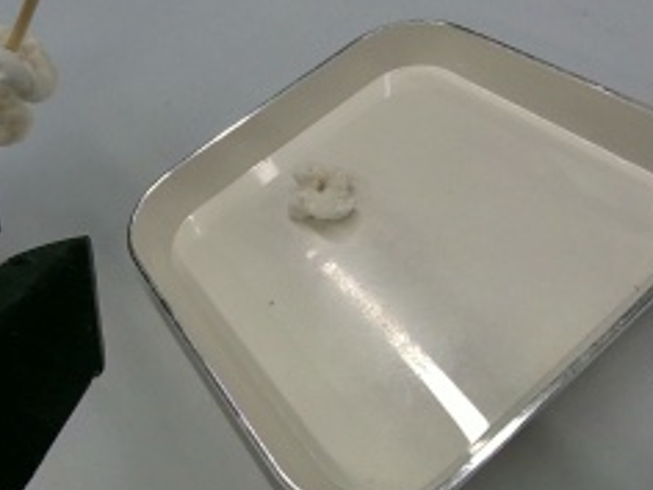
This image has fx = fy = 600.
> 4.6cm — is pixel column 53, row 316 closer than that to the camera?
No.
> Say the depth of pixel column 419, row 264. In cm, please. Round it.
Approximately 19cm.
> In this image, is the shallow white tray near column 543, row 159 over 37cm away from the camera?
No.
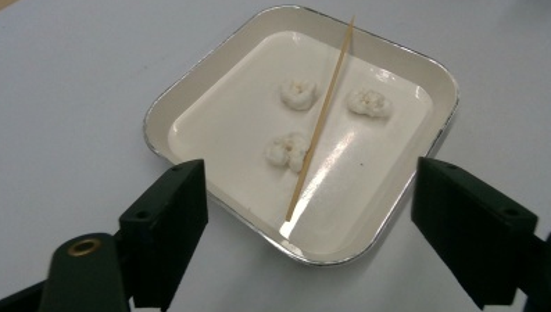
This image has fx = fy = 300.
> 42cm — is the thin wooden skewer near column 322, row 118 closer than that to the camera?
Yes.
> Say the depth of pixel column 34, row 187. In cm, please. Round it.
Approximately 19cm.
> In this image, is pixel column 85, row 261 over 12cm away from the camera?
No.
